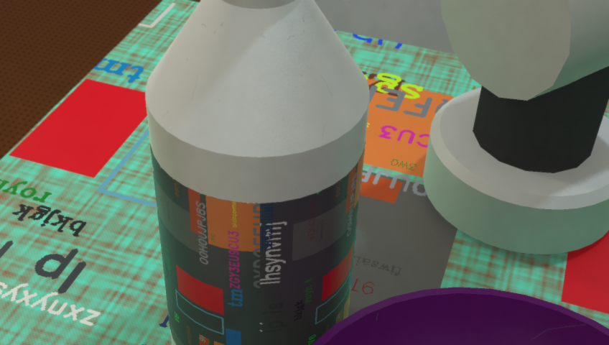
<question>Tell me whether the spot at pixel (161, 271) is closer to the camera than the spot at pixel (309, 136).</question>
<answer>nope</answer>
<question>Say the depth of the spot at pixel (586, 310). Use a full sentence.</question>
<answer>The spot at pixel (586, 310) lies at roughly 0.352 m from the camera.</answer>
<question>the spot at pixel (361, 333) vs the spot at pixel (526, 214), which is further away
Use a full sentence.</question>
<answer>Between the spot at pixel (526, 214) and the spot at pixel (361, 333), the one that lies farther from the camera is the spot at pixel (526, 214).</answer>
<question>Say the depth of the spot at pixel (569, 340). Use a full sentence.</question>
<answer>From the lens, the spot at pixel (569, 340) is about 0.296 m away.</answer>
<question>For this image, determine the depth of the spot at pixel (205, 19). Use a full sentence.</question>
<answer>The camera is separated from the spot at pixel (205, 19) by 0.234 m.</answer>
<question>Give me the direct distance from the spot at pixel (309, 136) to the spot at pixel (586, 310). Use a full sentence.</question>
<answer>In the real scene, the spot at pixel (309, 136) and the spot at pixel (586, 310) are separated by 0.180 m, point to point.</answer>
